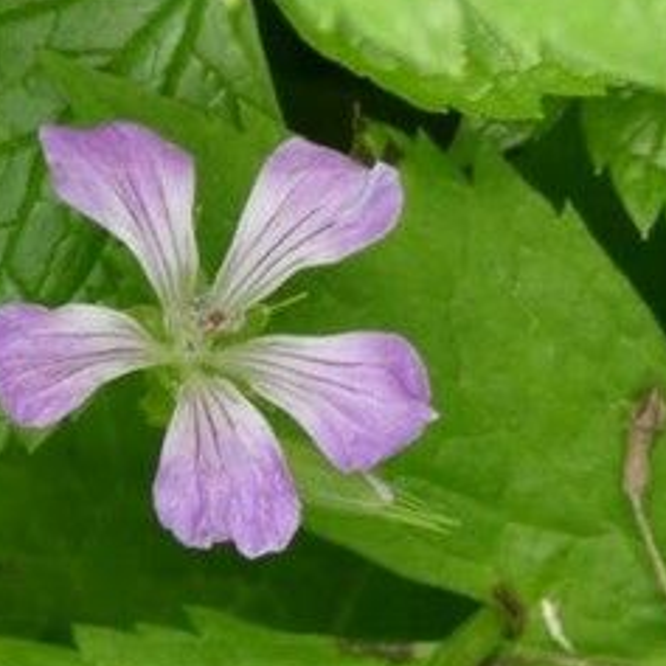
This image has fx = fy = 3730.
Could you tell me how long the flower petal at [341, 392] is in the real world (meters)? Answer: About 0.014 meters, I think.
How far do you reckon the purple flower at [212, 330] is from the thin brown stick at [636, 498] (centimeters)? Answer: Estimated: 3.5 centimeters.
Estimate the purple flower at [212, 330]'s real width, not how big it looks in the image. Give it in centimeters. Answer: Somewhere near 2.8 centimeters.
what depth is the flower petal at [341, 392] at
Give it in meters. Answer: About 0.236 meters.
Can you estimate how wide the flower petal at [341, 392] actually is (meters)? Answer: Just about 0.008 meters.
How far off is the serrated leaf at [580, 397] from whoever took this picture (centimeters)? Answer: 25.4 centimeters, roughly.
